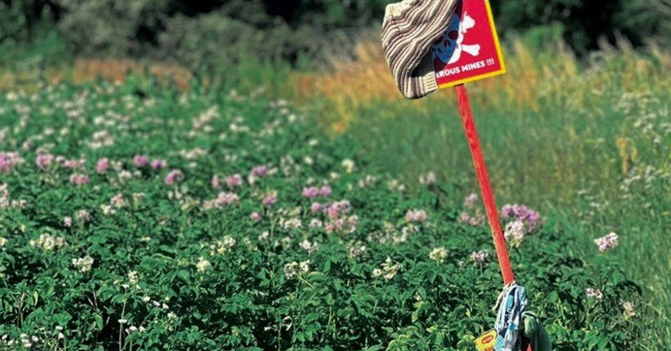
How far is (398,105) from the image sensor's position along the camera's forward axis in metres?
30.1

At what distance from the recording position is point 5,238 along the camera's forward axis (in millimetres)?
13049

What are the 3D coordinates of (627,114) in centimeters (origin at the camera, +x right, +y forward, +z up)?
(253, 2252, 53)

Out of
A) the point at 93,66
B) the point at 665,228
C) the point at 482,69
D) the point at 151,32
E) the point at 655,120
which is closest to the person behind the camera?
the point at 482,69

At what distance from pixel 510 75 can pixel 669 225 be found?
46.5 ft

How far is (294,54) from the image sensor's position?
2667 inches

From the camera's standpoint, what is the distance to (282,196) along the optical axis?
17185mm

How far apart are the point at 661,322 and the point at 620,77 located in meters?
14.4

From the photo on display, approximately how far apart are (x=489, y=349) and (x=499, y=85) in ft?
66.2

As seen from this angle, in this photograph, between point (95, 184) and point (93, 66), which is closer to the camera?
point (95, 184)

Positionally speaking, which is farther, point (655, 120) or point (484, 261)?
point (655, 120)

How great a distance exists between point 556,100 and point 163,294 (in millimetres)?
16292

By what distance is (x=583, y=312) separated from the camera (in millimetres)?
11844

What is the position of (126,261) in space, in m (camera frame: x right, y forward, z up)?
(-0.98, 12.23, -0.40)

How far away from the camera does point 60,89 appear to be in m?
35.2

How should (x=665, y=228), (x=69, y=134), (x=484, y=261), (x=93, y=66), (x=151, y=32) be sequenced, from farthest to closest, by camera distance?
(x=151, y=32) → (x=93, y=66) → (x=69, y=134) → (x=665, y=228) → (x=484, y=261)

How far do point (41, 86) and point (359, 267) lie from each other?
24.5 metres

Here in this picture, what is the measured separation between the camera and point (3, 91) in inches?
1414

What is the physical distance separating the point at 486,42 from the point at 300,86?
26799 millimetres

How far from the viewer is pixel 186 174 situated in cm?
1963

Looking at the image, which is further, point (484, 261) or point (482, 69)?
point (484, 261)

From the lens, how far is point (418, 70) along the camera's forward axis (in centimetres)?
1018

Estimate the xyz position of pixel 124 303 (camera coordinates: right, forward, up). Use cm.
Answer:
(-87, 1071, -53)
